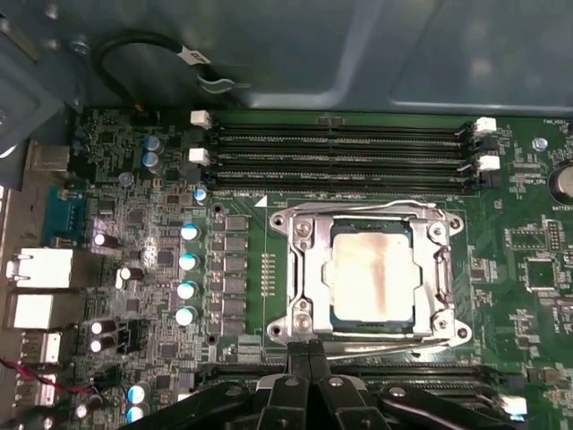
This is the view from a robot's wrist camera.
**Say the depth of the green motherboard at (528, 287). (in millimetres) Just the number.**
184

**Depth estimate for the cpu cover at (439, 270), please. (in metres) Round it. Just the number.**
0.18

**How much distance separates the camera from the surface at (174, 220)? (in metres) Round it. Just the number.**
0.19

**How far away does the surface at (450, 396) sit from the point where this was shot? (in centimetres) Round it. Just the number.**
17

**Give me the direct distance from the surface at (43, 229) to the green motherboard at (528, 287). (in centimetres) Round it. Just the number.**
25

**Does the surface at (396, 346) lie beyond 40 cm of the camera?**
No.

